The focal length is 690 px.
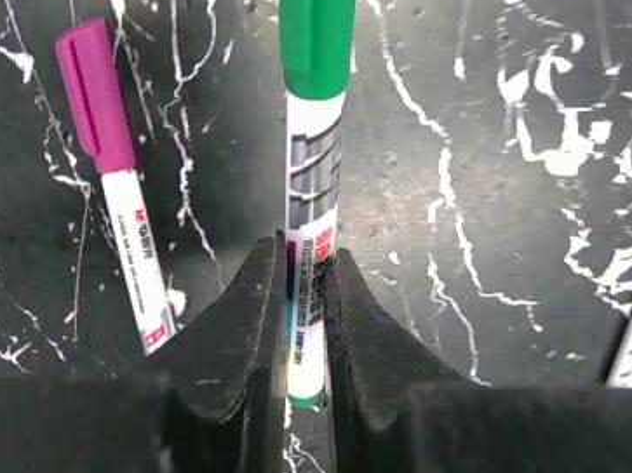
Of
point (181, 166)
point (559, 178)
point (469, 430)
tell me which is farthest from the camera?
point (559, 178)

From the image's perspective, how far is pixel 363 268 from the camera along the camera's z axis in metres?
0.220

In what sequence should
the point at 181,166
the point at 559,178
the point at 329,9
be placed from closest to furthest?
the point at 329,9 → the point at 181,166 → the point at 559,178

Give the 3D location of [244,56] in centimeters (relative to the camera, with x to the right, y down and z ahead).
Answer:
(-2.1, -5.2, 19.4)

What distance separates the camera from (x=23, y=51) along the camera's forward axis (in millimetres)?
184

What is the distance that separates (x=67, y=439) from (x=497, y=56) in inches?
7.76

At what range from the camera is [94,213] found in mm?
201

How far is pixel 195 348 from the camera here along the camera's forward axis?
0.296 ft

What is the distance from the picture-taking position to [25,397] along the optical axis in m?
0.035

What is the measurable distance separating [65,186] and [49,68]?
3.4 centimetres

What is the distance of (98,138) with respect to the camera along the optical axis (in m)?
0.185

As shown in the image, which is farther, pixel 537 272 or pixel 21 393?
pixel 537 272

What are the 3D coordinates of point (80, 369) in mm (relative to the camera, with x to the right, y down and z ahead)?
(-72, 41, 214)

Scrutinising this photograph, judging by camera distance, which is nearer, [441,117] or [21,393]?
[21,393]

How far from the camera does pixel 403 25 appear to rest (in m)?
0.199

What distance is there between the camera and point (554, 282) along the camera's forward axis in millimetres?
233

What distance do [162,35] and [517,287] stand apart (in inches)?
5.50

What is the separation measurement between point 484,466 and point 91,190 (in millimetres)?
183

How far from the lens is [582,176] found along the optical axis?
22.3 cm

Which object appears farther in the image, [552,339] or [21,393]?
[552,339]

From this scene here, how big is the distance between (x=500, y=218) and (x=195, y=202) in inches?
3.84

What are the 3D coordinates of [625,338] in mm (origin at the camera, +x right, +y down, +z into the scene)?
(107, 35, 239)
